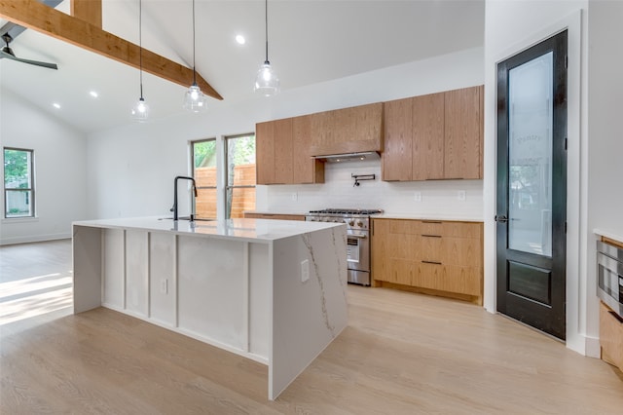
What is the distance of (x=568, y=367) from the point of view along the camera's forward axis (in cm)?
196

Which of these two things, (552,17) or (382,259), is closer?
(552,17)

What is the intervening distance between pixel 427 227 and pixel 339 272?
1393mm

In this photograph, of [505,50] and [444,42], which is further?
[444,42]

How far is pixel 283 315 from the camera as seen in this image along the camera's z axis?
5.76ft

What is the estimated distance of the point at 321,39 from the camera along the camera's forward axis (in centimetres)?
393

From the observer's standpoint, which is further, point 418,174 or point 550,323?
point 418,174

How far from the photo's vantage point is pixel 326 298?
228cm

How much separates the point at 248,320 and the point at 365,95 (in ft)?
11.6

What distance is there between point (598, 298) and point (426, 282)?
146 centimetres

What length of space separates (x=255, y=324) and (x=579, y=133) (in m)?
2.69

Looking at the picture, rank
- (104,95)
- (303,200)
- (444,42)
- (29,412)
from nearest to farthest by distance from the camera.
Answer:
(29,412), (444,42), (303,200), (104,95)

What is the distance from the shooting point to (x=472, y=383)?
1.80 meters

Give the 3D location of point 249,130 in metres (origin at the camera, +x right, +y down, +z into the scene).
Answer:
(-1.15, -1.44, 5.55)

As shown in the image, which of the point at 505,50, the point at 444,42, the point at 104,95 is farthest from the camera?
the point at 104,95

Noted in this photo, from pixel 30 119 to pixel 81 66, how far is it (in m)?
3.04

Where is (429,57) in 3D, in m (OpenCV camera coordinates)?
(1.53, -1.94, 3.87)

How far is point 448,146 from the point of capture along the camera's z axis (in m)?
3.41

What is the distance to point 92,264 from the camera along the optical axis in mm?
3041

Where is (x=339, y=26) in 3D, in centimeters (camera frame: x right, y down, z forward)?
(34, -223, 368)

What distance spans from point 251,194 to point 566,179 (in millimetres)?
4601

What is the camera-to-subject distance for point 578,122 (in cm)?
216

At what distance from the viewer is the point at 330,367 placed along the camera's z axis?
1979mm
